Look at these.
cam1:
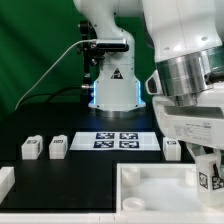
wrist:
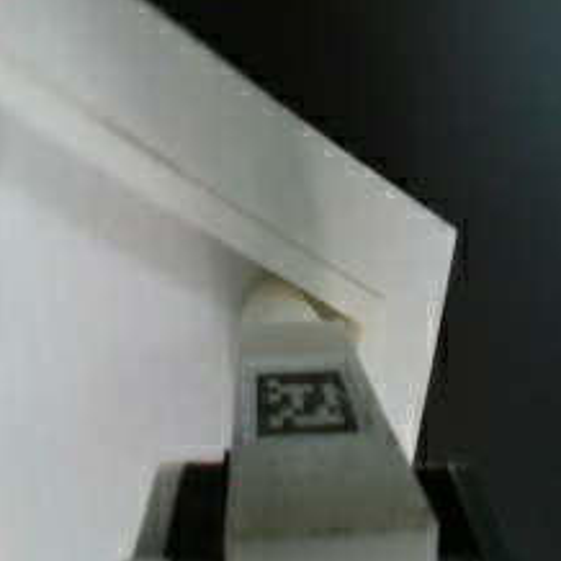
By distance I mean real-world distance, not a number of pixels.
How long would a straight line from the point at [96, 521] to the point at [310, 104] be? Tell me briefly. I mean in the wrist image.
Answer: Around 11.5 cm, point to point.
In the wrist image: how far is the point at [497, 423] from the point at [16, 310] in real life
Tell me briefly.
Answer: approx 19.1 cm
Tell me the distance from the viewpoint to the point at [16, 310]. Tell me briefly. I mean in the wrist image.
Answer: It's about 13.6 cm away.
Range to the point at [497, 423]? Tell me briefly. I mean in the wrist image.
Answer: Close to 17.9 cm.
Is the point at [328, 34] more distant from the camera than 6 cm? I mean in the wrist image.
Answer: yes
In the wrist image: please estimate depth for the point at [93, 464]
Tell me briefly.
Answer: Somewhere near 14.6 cm.
